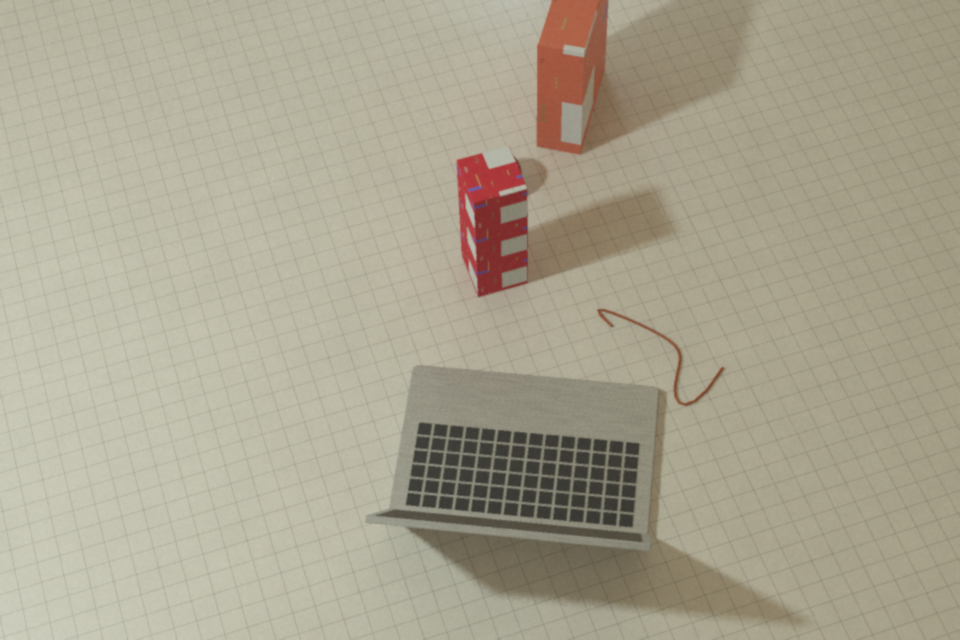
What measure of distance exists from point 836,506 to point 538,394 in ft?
1.225

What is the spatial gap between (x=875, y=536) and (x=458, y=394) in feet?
1.689

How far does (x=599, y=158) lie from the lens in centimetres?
234.6

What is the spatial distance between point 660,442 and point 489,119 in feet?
1.770

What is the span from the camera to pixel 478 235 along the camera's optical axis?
2.119m

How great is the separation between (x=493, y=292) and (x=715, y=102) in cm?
43.0

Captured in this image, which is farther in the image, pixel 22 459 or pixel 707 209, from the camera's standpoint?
pixel 707 209

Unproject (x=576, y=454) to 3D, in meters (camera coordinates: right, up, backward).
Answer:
(0.113, -0.158, -2.086)

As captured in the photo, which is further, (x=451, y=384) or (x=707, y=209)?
(x=707, y=209)

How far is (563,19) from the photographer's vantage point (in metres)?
2.212

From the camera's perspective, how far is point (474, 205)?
2.068m

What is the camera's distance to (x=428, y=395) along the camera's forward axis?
2137 mm

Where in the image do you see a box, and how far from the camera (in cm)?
(569, 71), 221.8 cm

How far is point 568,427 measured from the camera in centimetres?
210.8

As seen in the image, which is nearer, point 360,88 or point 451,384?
point 451,384

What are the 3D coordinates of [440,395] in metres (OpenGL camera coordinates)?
(-0.048, -0.091, -2.136)

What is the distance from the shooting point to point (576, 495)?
80.96 inches

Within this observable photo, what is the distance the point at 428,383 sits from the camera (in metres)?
2.146
